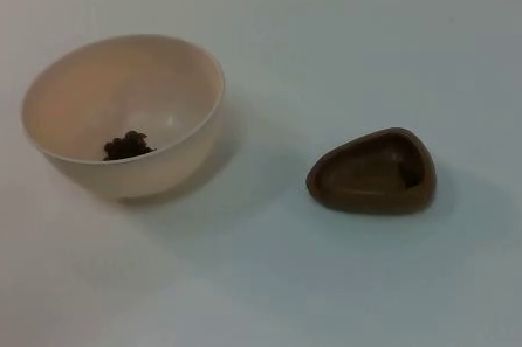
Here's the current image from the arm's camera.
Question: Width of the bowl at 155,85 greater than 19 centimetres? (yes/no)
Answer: No

